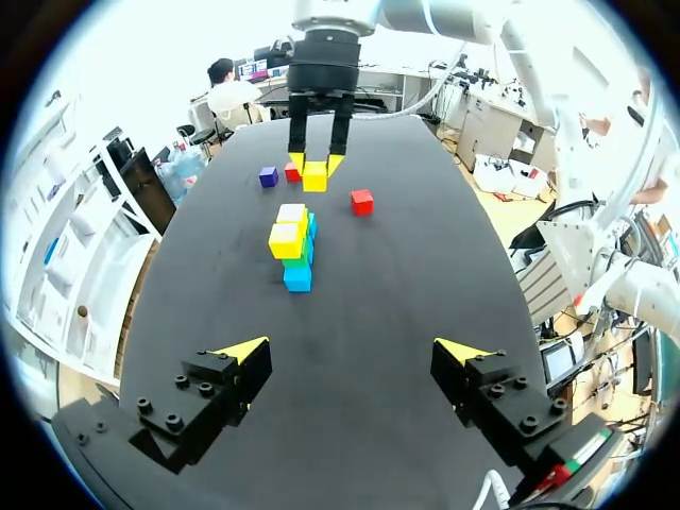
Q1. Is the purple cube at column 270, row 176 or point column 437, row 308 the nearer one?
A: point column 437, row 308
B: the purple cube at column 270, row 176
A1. A

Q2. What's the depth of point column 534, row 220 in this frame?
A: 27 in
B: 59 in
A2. B

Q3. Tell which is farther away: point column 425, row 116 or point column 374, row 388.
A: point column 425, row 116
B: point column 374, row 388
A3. A

